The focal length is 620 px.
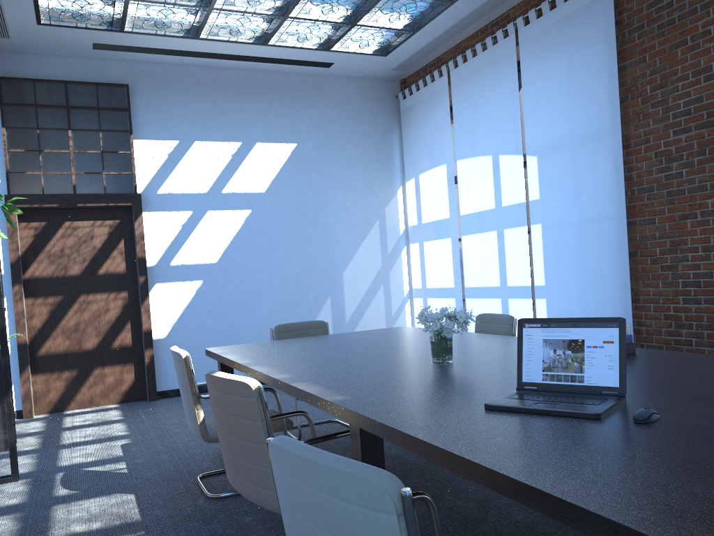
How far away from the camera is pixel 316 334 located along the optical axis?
5546 millimetres

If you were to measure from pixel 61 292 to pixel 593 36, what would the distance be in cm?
607

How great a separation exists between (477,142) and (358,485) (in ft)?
20.9

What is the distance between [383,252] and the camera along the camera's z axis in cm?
861

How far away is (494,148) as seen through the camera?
678 centimetres

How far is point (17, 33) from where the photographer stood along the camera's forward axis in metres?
6.28

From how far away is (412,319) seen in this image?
8793 mm

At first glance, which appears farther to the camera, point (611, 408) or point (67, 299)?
point (67, 299)

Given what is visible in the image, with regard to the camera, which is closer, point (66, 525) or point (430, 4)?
point (66, 525)

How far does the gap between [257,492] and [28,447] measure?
3816mm

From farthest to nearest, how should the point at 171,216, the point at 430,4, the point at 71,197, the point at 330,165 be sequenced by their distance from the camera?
the point at 330,165
the point at 171,216
the point at 71,197
the point at 430,4

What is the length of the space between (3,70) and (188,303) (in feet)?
10.6

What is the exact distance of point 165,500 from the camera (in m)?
3.80

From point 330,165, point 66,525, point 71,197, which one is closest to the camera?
point 66,525

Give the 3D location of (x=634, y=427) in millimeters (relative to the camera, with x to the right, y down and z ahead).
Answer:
(788, 383, 1756)

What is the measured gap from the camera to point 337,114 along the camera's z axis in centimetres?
833

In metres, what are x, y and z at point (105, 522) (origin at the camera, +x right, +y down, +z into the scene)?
(-1.43, 1.31, 3.51)

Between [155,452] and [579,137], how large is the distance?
4591 millimetres

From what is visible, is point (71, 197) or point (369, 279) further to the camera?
point (369, 279)

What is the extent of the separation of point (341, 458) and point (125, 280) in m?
6.60

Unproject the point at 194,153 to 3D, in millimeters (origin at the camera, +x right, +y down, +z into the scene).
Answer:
(-1990, -1703, 7551)

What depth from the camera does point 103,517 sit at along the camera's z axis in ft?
11.8

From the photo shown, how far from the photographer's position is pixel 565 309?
236 inches
